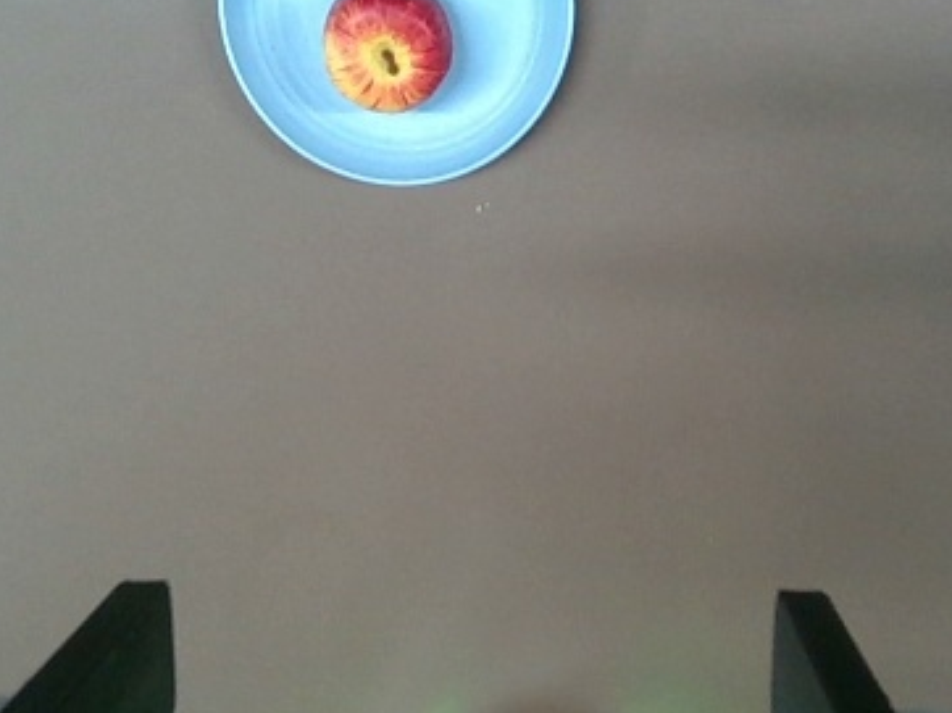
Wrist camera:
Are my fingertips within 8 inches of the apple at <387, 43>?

no

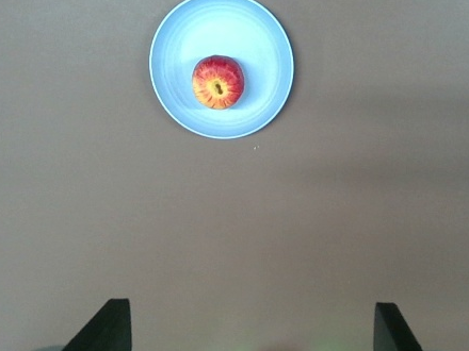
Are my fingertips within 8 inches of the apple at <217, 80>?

no

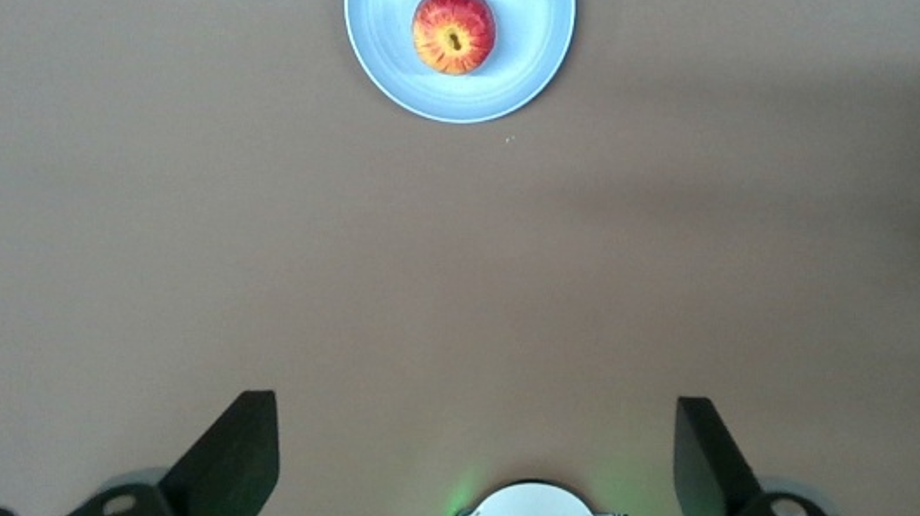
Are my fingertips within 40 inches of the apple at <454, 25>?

yes

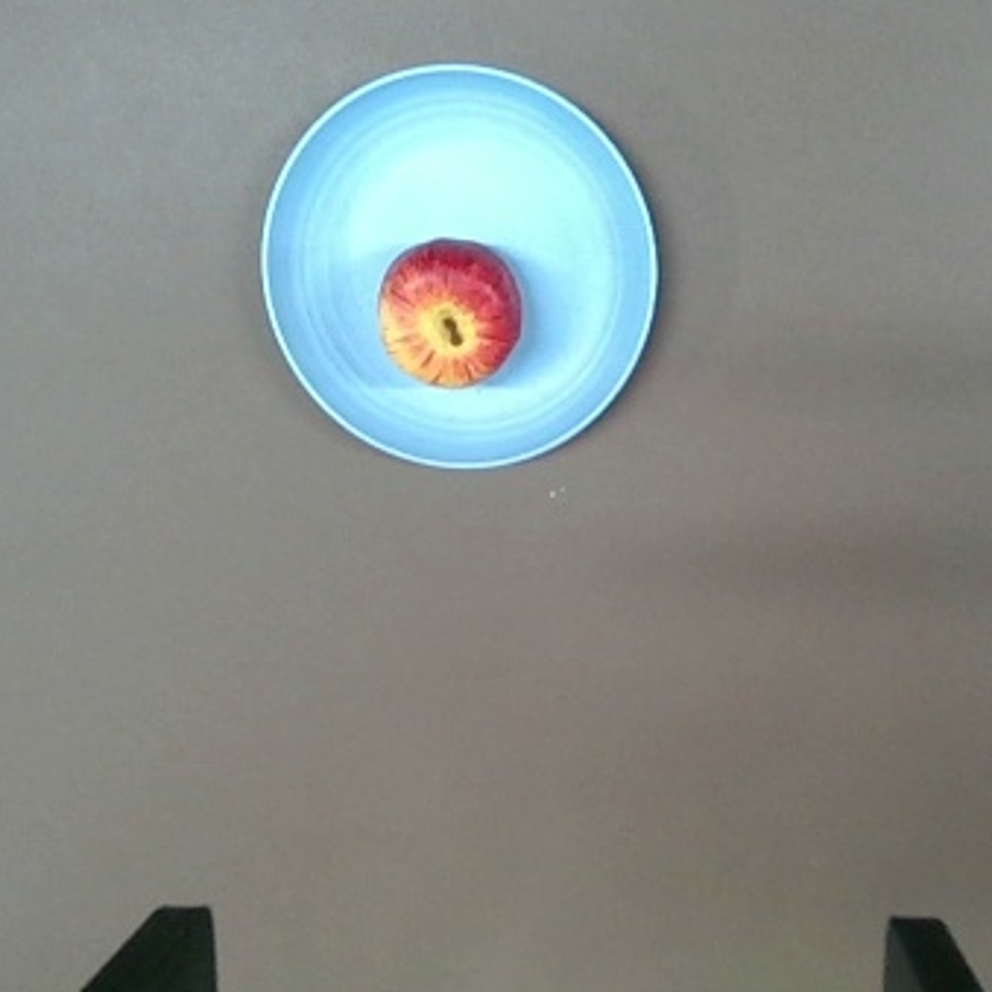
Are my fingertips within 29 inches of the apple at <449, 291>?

yes

